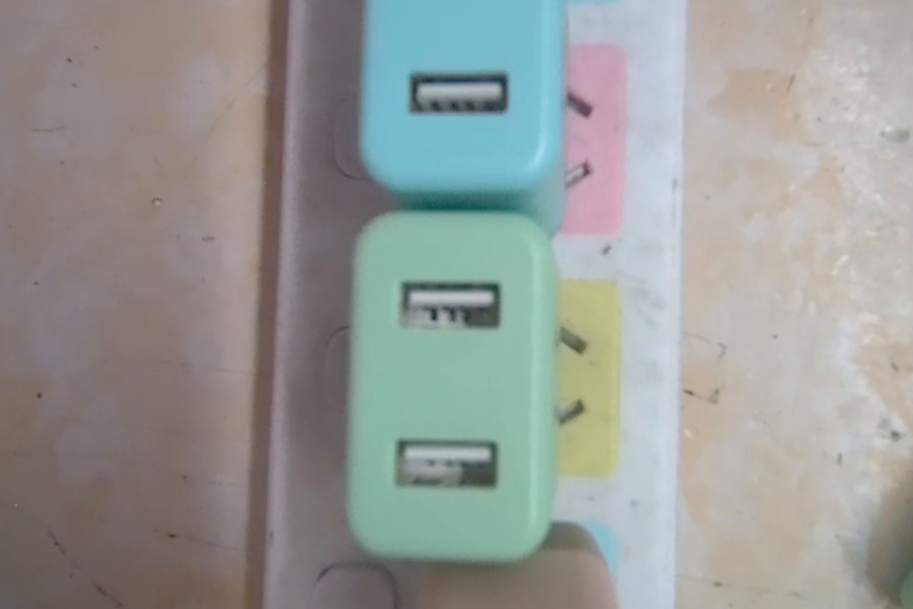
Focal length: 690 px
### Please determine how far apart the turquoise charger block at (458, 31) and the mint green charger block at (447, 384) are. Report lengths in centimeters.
4.1

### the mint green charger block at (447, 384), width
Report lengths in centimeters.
2.5

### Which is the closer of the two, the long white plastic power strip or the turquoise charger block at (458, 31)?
turquoise charger block

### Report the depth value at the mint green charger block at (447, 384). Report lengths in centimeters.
8.4

